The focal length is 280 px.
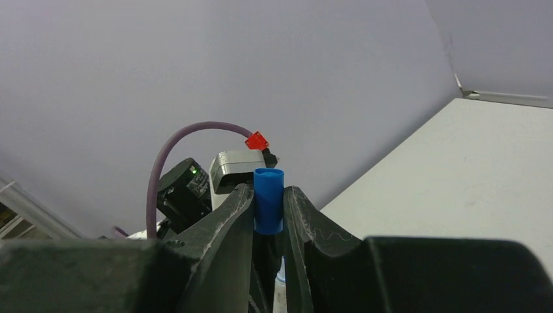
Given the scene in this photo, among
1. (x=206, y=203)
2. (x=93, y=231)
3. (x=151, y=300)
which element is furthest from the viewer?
(x=93, y=231)

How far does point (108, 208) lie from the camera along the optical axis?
65.9 cm

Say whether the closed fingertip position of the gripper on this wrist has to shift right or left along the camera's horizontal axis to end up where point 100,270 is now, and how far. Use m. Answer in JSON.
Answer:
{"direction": "left", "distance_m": 0.016}

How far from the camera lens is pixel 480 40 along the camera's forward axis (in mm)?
684

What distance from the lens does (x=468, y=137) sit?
0.675 m

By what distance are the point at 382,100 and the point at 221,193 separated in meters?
0.654

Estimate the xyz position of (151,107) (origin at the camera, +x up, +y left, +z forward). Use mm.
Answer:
(106, 271, 623)

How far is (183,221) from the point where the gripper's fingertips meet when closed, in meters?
0.200

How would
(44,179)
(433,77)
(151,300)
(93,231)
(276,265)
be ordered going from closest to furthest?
(151,300), (276,265), (44,179), (93,231), (433,77)

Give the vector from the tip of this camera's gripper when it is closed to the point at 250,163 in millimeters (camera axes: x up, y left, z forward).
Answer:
(11, 18, 95)

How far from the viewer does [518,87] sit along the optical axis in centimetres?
68.6

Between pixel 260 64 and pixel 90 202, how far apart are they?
506 mm

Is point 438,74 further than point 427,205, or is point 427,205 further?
point 438,74

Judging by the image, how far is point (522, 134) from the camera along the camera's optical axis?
0.591m

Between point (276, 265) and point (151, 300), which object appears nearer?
point (151, 300)

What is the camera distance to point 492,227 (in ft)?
1.591

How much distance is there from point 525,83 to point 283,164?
0.612 metres

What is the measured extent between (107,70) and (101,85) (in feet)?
0.108

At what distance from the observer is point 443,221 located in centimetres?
54.8

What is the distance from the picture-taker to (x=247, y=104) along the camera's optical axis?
682 millimetres

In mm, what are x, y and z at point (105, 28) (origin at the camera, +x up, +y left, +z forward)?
(256, 337, 561)

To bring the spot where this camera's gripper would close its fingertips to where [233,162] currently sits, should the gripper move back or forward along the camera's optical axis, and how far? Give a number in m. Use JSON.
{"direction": "forward", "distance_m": 0.091}

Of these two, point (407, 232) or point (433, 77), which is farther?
point (433, 77)

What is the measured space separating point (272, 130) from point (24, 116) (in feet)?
1.712

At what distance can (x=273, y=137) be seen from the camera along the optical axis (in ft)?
2.375

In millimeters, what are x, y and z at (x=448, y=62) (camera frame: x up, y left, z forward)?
(268, -500, 806)

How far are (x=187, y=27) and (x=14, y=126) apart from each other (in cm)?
40.2
